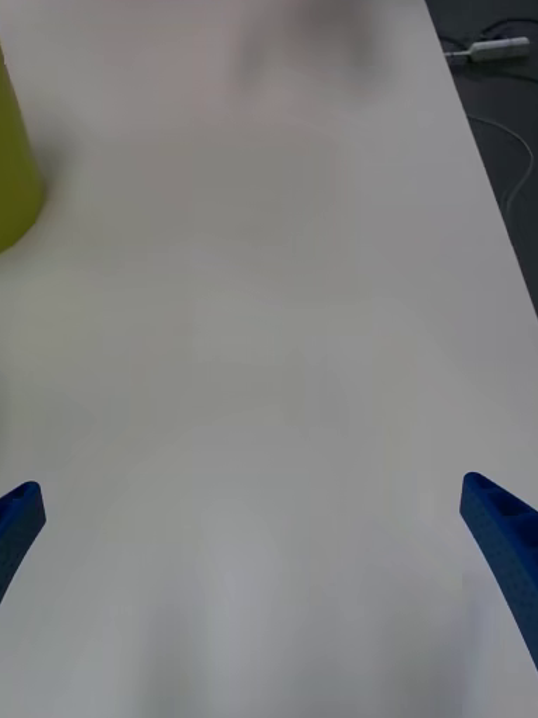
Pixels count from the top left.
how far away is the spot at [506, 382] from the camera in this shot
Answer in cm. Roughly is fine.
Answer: about 41 centimetres
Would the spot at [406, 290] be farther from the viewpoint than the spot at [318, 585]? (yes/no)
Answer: yes
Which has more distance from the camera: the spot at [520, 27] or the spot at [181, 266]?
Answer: the spot at [520, 27]
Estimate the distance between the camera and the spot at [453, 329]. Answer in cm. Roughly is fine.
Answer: about 43 centimetres
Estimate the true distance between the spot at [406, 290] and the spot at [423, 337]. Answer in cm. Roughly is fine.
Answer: about 5 centimetres
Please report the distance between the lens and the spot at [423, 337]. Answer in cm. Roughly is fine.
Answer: about 43 centimetres
